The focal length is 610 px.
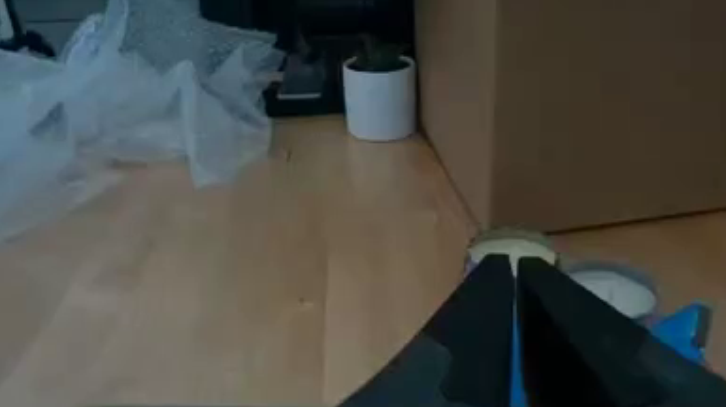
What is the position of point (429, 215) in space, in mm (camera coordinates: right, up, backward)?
(56, -10, -505)

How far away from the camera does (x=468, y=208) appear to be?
503 millimetres

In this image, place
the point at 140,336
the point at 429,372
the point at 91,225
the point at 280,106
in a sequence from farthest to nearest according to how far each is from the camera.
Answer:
1. the point at 280,106
2. the point at 91,225
3. the point at 140,336
4. the point at 429,372

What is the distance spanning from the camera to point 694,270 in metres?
0.41

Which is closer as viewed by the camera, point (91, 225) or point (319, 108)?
point (91, 225)

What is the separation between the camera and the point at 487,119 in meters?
0.41

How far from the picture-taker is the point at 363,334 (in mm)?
385

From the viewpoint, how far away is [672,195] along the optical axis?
0.45 m

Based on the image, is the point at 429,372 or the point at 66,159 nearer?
the point at 429,372

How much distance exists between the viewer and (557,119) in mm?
404

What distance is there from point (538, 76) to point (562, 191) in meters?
0.10

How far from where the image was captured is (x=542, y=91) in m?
0.39

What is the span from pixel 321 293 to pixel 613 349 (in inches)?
14.37

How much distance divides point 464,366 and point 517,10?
336mm

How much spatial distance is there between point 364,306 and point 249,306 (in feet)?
0.24

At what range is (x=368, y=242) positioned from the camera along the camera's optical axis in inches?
18.78

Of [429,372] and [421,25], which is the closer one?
[429,372]

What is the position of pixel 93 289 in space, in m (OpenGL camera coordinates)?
(-0.182, -0.058, -0.451)

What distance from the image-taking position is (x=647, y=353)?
0.215 ft

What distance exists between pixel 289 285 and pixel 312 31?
0.34 meters

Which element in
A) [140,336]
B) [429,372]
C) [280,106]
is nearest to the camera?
[429,372]

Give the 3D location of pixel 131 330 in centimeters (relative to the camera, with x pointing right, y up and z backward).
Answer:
(-14.1, -7.8, -40.6)

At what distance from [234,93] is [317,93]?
0.11 meters
